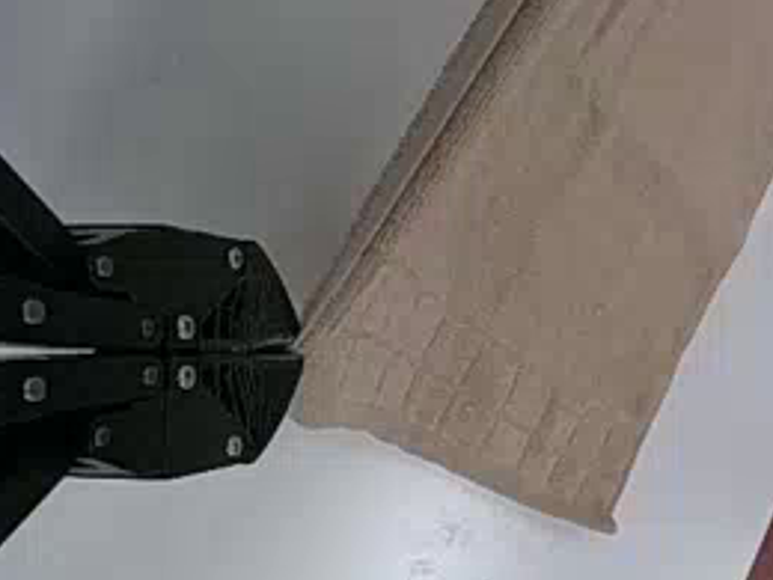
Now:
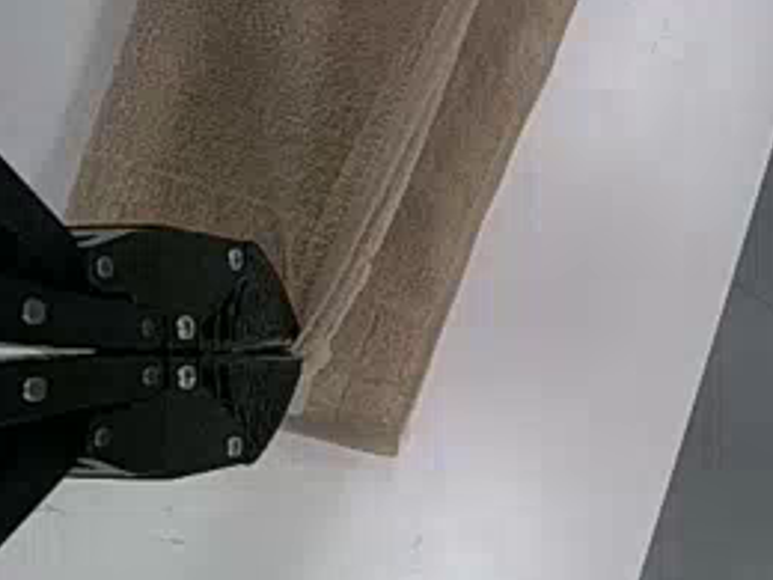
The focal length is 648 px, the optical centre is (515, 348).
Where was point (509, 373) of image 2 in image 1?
[685, 481]
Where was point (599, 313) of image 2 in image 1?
[742, 435]
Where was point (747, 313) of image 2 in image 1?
hidden
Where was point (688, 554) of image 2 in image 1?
hidden
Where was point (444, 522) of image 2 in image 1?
out of view
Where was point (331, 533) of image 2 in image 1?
out of view
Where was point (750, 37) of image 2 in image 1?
out of view
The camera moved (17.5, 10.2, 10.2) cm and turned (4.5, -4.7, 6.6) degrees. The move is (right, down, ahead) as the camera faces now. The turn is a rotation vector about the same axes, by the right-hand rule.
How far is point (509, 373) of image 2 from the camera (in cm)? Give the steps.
In image 1: (685, 481)
Lens distortion: small
Without the rotation = (685, 481) rotated by (-4.5, 4.7, -6.6) degrees = (765, 515)
Disparity in x = 765 − 509 = 256 px
Pixels from centre = 765 − 515 = 250 px
Depth = (focal length × move right − pixels from centre × move ahead) ÷ disparity = (648 × 17.5 − 250 × 10.2) ÷ 256 = (11340 − 2550) ÷ 256 = 8790 ÷ 256 = 34.3 cm
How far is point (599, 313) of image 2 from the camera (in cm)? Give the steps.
In image 1: (742, 435)
Lens distortion: small
Without the rotation = (742, 435) rotated by (-4.5, 4.7, -6.6) degrees = (819, 460)
Disparity in x = 819 − 599 = 220 px
Pixels from centre = 819 − 515 = 304 px
Depth = (focal length × move right − pixels from centre × move ahead) ÷ disparity = (648 × 17.5 − 304 × 10.2) ÷ 220 = (11340 − 3100.8) ÷ 220 = 8239.2 ÷ 220 = 37.5 cm
